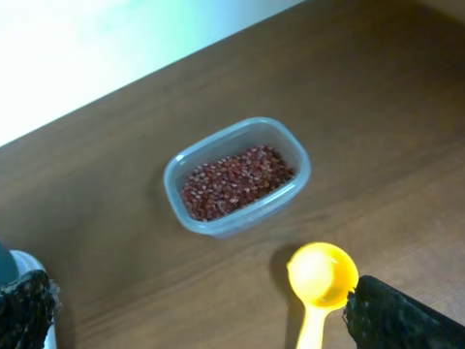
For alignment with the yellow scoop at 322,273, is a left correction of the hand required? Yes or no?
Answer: no
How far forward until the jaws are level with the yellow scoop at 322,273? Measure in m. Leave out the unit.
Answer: 0.189
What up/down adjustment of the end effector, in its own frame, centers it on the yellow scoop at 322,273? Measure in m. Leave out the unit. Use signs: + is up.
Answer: -0.164
